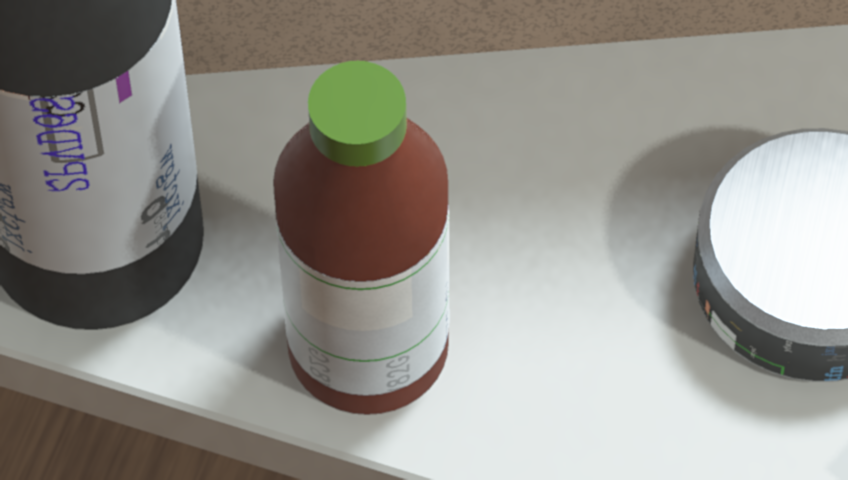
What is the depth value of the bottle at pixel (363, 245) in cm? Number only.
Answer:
106
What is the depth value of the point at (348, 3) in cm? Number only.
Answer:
119
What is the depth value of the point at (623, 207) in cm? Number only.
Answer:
119
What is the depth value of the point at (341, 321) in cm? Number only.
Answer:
110
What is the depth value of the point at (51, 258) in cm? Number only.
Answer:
113
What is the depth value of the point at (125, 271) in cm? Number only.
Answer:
114
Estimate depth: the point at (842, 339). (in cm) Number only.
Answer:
113
